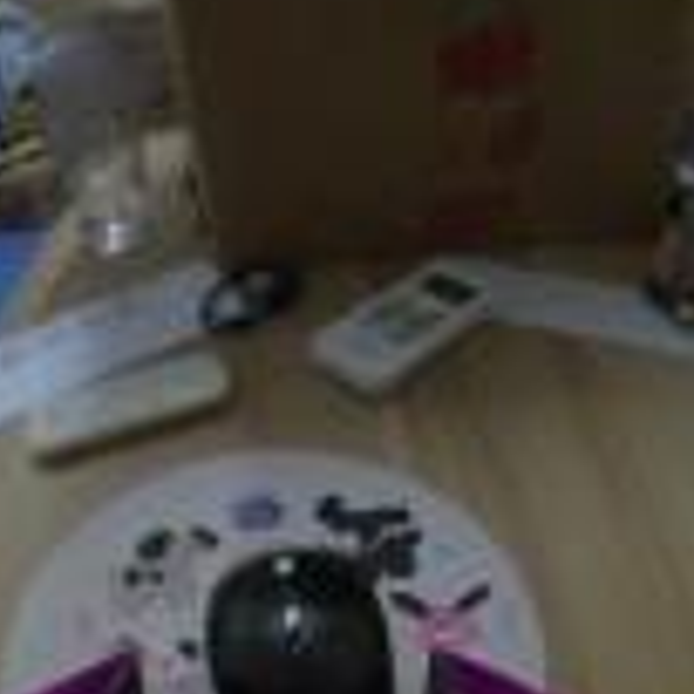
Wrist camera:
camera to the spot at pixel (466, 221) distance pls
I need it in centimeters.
around 45.2 centimeters
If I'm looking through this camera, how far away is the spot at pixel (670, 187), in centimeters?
around 47.8 centimeters
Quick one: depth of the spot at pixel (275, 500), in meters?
around 0.273 meters
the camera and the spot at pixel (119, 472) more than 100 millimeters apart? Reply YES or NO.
YES
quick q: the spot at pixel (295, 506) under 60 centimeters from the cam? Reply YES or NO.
YES
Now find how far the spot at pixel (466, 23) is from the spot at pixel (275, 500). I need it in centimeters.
around 32.5 centimeters
